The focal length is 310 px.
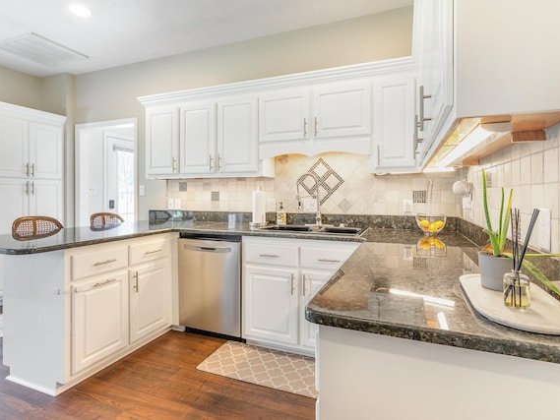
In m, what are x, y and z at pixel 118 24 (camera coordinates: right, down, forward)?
(-1.46, -1.68, 2.80)

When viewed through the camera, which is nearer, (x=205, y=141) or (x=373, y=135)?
(x=373, y=135)

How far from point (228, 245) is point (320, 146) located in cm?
108

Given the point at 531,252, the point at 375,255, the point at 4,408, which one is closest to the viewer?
the point at 531,252

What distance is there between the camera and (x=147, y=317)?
7.85 feet

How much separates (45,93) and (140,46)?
1.75 meters

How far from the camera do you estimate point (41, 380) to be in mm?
1860

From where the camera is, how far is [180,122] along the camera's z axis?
2985mm

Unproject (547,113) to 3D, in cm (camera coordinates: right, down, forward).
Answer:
(60, -22, 69)

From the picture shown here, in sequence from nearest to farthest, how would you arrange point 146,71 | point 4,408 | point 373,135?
point 4,408 < point 373,135 < point 146,71

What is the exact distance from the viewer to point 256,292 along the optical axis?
7.75 feet

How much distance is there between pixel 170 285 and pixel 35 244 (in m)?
1.14

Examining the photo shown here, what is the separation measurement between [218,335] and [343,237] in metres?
1.34

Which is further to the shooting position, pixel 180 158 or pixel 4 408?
pixel 180 158

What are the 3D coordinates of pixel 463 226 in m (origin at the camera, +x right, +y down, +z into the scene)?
(1.31, 0.12, 2.21)

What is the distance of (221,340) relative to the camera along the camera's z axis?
250cm

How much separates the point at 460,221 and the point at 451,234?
188mm

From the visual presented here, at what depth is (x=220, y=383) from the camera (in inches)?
76.3

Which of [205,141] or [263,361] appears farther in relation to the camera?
[205,141]

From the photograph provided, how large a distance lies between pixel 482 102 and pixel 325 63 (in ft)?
7.87

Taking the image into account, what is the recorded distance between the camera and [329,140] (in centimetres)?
246

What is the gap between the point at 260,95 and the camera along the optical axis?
266 cm

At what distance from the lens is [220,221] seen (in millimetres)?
3159
